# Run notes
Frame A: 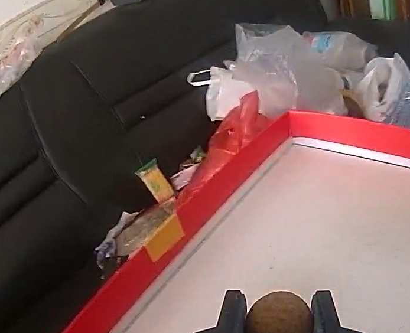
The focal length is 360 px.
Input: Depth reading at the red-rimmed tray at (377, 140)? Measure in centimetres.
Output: ~22.2 cm
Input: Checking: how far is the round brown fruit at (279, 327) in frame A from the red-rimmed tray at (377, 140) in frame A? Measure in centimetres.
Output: ~16.6 cm
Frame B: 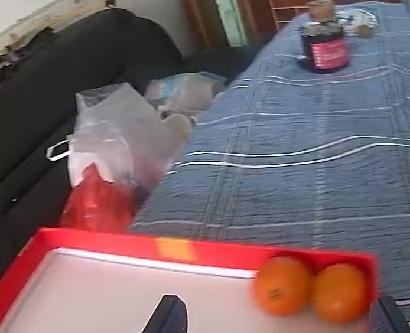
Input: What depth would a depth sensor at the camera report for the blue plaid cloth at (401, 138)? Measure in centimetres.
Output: ~28.1 cm
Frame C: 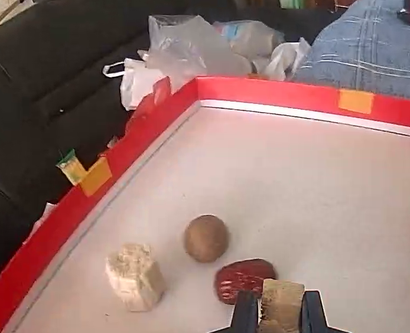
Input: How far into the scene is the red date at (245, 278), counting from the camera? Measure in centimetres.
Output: ~14.9 cm
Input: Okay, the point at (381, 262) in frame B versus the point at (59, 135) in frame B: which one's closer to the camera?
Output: The point at (381, 262) in frame B
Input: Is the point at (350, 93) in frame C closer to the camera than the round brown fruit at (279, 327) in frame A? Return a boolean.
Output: False
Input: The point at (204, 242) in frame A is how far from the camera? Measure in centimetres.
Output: ~20.5 cm
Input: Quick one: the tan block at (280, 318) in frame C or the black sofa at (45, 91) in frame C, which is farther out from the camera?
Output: The black sofa
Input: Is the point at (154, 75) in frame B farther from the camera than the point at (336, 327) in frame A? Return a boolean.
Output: True
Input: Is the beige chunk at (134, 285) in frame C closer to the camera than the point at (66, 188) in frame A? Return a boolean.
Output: True
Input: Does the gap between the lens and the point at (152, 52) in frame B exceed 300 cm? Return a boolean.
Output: False
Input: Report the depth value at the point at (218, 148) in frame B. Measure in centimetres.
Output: ~35.4 cm
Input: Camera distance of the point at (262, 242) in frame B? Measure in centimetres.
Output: ~24.8 cm
